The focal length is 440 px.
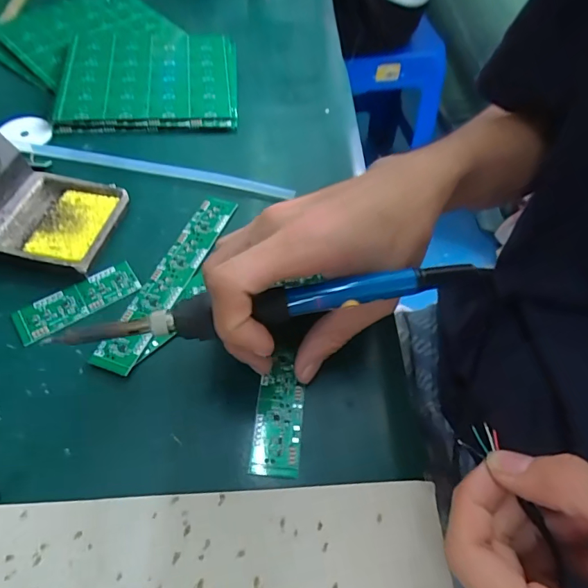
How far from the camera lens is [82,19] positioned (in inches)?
17.14

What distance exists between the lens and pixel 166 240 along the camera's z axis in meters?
0.30

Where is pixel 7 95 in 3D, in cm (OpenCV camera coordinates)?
(-26.1, -18.2, 40.2)

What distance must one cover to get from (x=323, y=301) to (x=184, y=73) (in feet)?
0.95

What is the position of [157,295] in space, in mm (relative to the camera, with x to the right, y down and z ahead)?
(-85, 1, 274)

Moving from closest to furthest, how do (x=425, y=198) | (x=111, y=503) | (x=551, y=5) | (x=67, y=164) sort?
(x=111, y=503)
(x=425, y=198)
(x=551, y=5)
(x=67, y=164)

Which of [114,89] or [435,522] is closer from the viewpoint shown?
[435,522]

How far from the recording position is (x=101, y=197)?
29.8cm

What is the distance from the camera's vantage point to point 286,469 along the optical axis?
224mm

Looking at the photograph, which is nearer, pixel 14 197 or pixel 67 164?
pixel 14 197

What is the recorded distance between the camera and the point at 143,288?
277mm

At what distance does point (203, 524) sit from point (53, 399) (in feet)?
0.35

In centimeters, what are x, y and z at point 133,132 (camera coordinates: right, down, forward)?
(-13.3, -13.4, 36.4)

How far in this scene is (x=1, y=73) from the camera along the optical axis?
406 mm

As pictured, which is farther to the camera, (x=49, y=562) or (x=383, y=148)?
(x=383, y=148)

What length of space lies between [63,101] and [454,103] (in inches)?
57.69

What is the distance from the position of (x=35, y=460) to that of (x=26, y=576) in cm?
5.0

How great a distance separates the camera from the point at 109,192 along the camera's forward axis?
300 mm

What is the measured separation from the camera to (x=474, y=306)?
39.9 centimetres

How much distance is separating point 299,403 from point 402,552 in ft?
0.28

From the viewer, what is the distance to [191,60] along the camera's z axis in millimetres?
402

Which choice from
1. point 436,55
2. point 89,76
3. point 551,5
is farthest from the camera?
point 436,55

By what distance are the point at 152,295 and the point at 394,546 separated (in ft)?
0.63
